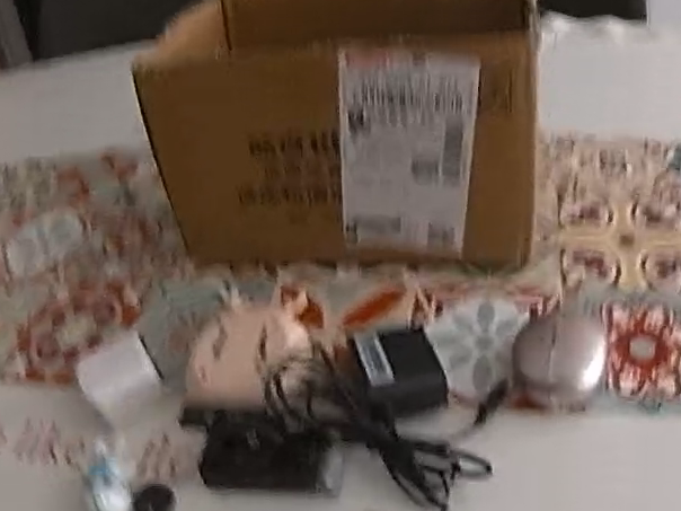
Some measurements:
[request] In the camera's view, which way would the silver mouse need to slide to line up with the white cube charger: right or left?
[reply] left
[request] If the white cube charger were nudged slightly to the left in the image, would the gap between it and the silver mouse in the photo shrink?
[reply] no
